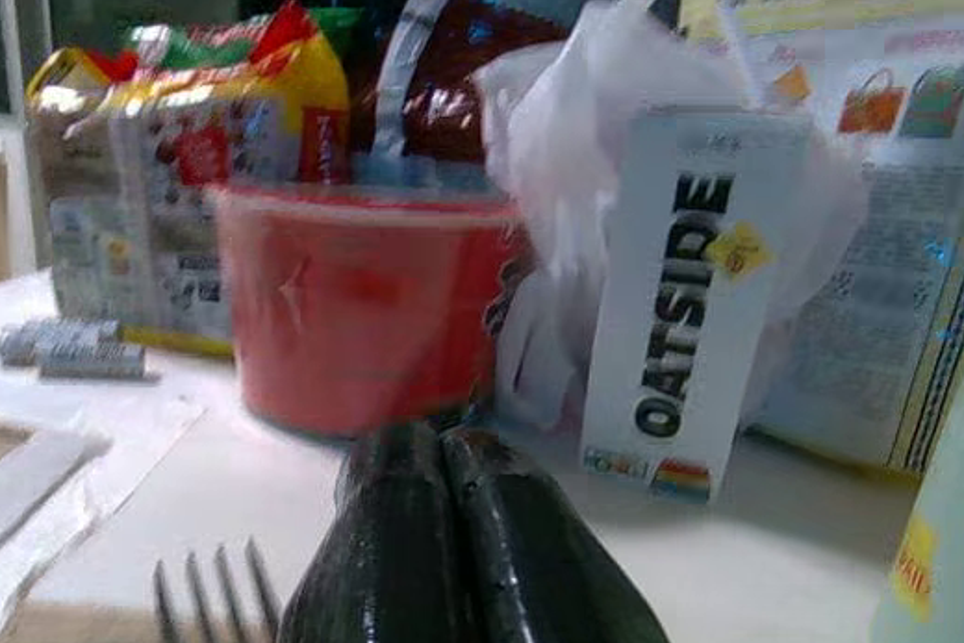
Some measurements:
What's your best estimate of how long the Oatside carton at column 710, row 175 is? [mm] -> 115
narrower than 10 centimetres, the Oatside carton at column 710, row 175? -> Yep.
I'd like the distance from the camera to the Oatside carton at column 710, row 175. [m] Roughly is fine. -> 0.20
